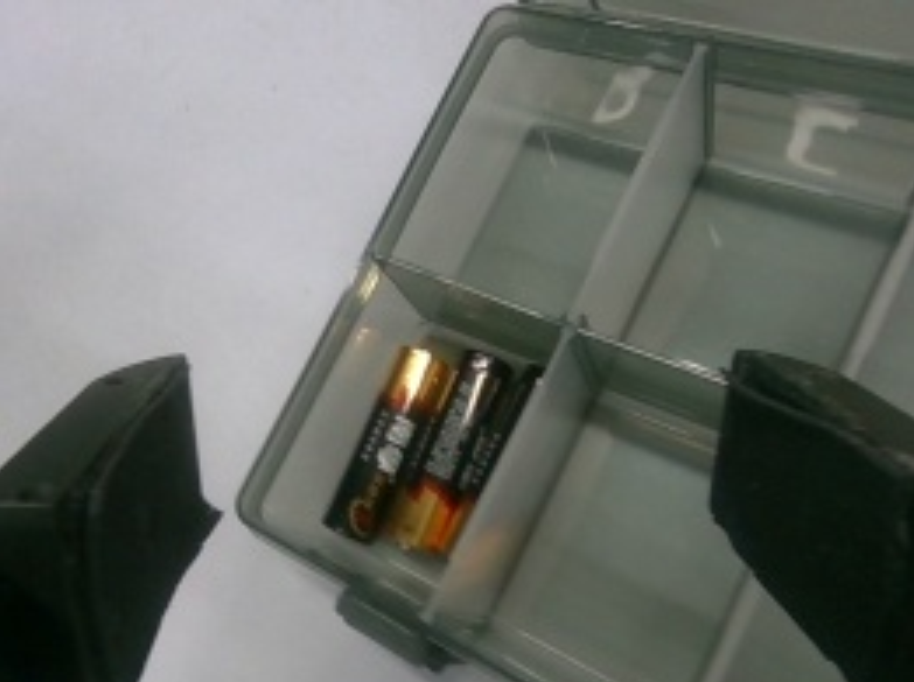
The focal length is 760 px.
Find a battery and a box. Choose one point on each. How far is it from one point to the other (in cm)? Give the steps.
Battery: pixel (411, 400), depth ~ 18.4 cm
Box: pixel (695, 190), depth ~ 18.7 cm
Gap in the image plane ~ 8.7 cm
Depth gap = 18.7 - 18.4 = 0.3 cm
Distance = sqrt(gap in the image plane**2 + depth gap**2) = sqrt(8.7**2 + 0.3**2) = 8.7 cm
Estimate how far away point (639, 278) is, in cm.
17.9
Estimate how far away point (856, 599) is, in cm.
7.6
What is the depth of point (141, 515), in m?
0.085
